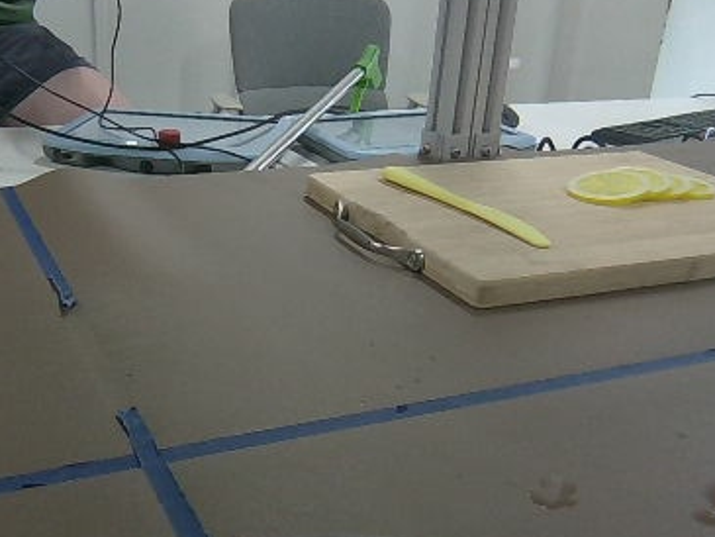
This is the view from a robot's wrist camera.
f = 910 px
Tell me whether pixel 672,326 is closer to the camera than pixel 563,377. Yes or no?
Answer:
No.
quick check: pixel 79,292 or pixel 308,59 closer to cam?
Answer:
Pixel 79,292.
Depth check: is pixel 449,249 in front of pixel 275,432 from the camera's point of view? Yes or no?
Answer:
No.
